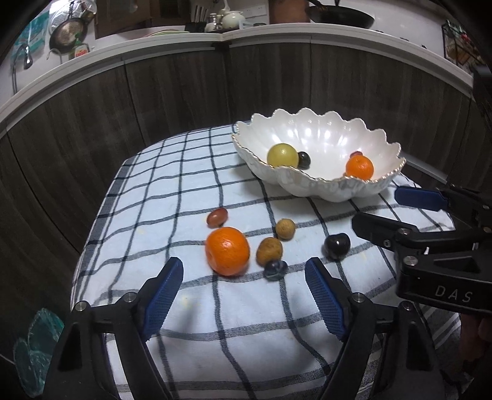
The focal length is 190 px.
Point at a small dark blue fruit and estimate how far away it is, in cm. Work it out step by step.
Pixel: (275, 269)
Edges: (263, 270), (287, 270)
Size in pixels = 287 - 263 = 24 px
Real size ≈ 2.1 cm
Depth = focal length · real size / size in pixels = 190 · 2.1 / 24 = 16.6 cm
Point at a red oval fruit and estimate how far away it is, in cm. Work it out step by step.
Pixel: (217, 217)
Edges: (206, 220), (228, 215)
Size in pixels = √((228 - 206)² + (220 - 215)²) = 23 px
Real size ≈ 2.7 cm
Depth = focal length · real size / size in pixels = 190 · 2.7 / 23 = 22.3 cm
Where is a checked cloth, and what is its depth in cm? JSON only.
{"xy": [191, 311], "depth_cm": 14.6}
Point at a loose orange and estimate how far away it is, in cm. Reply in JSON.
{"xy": [227, 251], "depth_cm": 15.4}
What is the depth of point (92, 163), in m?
0.405
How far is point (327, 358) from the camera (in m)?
0.101
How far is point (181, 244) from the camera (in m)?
0.202
